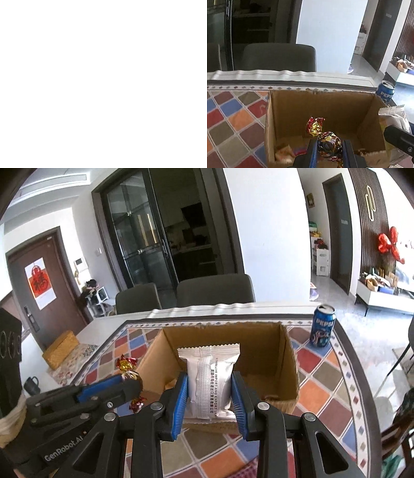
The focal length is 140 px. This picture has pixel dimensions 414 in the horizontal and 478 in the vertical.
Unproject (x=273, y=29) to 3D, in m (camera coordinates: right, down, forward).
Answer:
(-0.420, -0.620, 1.517)

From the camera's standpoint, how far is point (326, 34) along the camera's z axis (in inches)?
52.60

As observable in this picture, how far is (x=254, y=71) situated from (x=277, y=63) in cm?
11.4

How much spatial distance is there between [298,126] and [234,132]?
0.19m

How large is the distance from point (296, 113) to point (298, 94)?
0.05 metres

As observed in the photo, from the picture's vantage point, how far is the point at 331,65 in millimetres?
1524

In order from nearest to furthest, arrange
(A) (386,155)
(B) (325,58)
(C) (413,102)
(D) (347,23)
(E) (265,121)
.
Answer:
(A) (386,155) → (E) (265,121) → (D) (347,23) → (B) (325,58) → (C) (413,102)

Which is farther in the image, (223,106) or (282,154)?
(223,106)

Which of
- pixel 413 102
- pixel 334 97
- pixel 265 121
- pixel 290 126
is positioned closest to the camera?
pixel 334 97

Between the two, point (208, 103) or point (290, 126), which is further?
point (208, 103)

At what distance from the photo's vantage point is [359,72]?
259.8 centimetres

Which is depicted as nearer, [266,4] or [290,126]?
[290,126]

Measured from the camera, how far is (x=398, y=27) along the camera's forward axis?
2.10 m

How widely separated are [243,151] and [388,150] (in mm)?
318

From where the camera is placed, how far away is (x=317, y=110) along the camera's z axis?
0.982 ft

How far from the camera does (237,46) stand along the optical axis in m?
3.00

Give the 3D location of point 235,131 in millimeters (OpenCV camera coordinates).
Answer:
(-213, 121, 345)

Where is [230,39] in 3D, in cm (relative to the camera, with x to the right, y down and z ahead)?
(-86.5, -50.9, 133.0)

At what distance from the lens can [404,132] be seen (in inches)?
4.14

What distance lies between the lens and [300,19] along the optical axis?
1.23 m

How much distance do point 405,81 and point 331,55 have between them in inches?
61.36

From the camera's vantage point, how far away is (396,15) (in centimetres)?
226.5

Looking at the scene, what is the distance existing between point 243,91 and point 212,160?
292 mm
